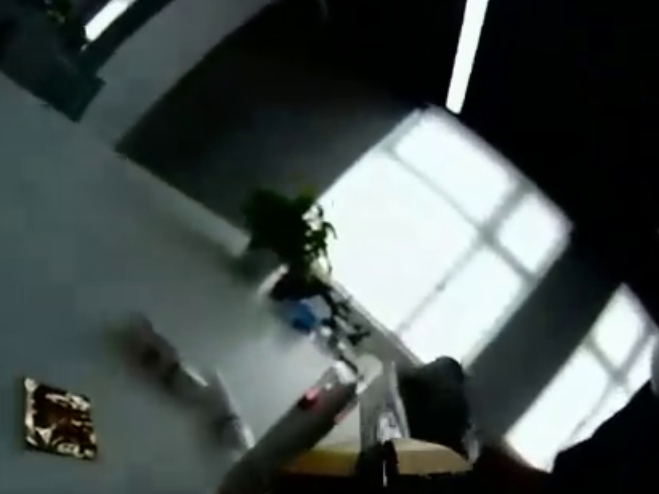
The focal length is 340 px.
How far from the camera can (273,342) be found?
754 mm

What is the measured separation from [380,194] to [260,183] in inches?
38.95

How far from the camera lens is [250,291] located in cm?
100.0

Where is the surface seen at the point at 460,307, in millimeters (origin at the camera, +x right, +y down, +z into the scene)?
(989, 440, 2401)

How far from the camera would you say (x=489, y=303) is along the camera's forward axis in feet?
7.795

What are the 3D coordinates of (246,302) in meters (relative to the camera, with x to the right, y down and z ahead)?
(-0.217, 0.139, 0.857)

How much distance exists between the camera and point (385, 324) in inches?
96.07

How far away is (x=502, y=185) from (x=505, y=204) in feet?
0.573

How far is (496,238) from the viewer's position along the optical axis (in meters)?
2.487

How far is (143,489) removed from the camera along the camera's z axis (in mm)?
178

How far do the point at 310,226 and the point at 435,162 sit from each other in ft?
6.124

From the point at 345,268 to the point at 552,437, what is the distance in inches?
88.43

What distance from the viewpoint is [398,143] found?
2.751 metres

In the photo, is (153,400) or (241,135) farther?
(241,135)

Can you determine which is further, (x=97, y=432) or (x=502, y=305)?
(x=502, y=305)

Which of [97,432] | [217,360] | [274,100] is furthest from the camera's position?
[274,100]

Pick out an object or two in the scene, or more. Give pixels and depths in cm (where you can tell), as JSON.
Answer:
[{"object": "potted plant", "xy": [289, 239], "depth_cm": 114.7}, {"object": "gold-patterned square", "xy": [60, 419]}, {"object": "bright window", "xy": [444, 228]}]

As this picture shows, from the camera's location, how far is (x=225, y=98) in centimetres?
291.8
